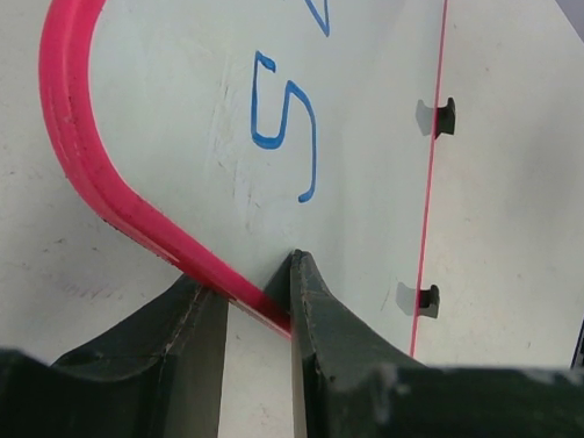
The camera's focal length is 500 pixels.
From the viewpoint of this shot, is point <526, 298> under 20 centimeters away?
Nope.

For this image, determine the depth of point <36, 314>. Roughly is fine.
Roughly 23 centimeters.

Quick one: depth of point <451, 101>? Roughly is fine.
Roughly 42 centimeters.

Is the separation between point <211, 152> and the camera under 5.1 centimeters?
Nope.

